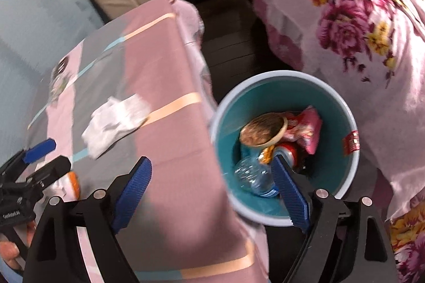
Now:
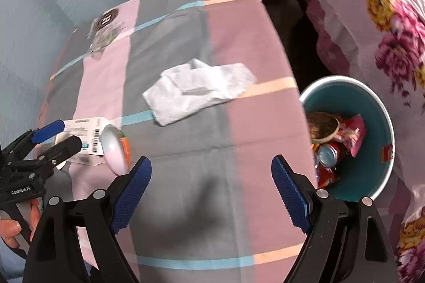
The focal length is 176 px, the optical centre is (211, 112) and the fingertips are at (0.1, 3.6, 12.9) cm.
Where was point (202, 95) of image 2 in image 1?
[114, 129]
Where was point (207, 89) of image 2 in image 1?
[114, 123]
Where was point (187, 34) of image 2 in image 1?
[110, 73]
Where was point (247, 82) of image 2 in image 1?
[144, 111]
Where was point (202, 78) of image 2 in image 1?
[112, 114]
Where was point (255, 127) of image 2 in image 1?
[158, 150]
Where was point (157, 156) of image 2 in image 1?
[96, 183]
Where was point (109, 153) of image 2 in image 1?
[66, 186]
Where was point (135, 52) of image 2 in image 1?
[77, 97]
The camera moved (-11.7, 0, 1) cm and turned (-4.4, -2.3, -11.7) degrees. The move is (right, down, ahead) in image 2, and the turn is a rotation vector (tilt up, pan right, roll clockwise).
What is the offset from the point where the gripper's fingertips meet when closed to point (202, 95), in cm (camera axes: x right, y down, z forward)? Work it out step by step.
Match in image 1: (114, 129)
Lens distortion: too large to triangulate
Depth ~ 21.4 cm
Right of the camera = (x - centre x) * depth / focal length = (202 - 211) * 21.4 / 176 = -1.1 cm
Down from the camera = (y - centre y) * depth / focal length = (95 - 112) * 21.4 / 176 = -2.1 cm
Offset = (right, down, depth) - fingertips = (-1.1, -2.1, 21.4) - (0.1, 3.6, 12.9) = (-1.2, -5.7, 8.5) cm
Between the fingers? no
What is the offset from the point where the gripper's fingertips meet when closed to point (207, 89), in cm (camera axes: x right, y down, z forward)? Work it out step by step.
Match in image 1: (114, 123)
Lens distortion: too large to triangulate
Depth ~ 21.1 cm
Right of the camera = (x - centre x) * depth / focal length = (207 - 211) * 21.1 / 176 = -0.5 cm
Down from the camera = (y - centre y) * depth / focal length = (89 - 112) * 21.1 / 176 = -2.8 cm
Offset = (right, down, depth) - fingertips = (-0.5, -2.8, 21.1) - (0.1, 3.6, 12.9) = (-0.6, -6.4, 8.2) cm
Between the fingers? no
